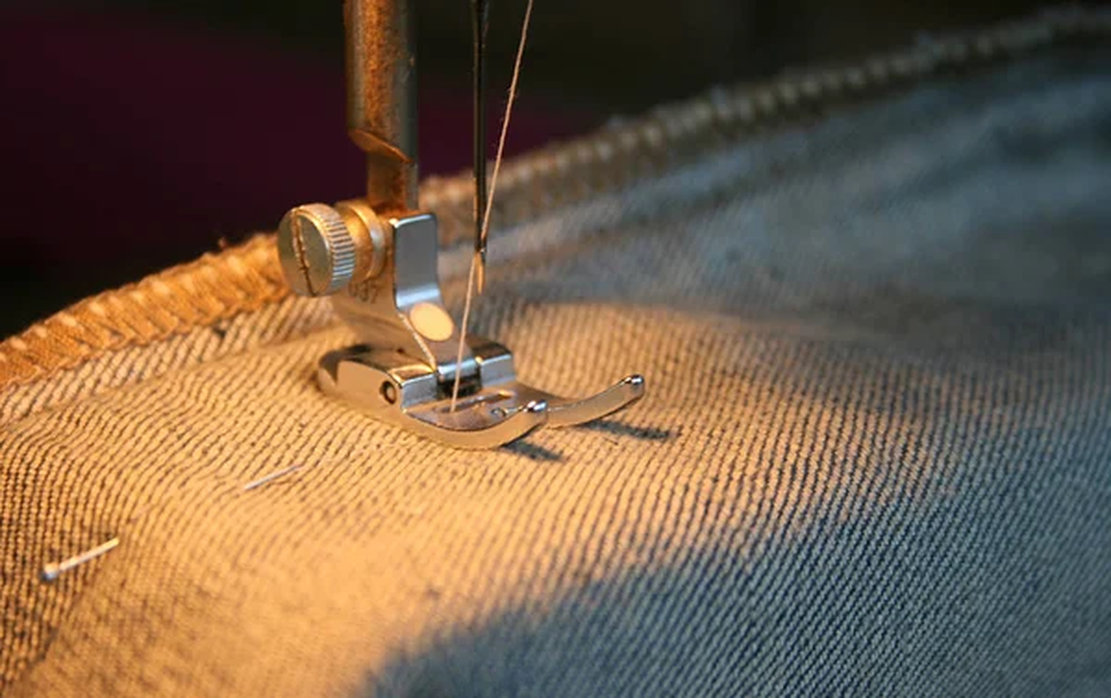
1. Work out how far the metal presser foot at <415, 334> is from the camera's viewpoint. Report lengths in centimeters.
approx. 19.8 cm
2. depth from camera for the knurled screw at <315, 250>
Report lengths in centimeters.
approx. 19.4 cm
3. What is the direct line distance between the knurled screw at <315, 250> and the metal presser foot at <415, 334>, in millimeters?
approx. 13 mm
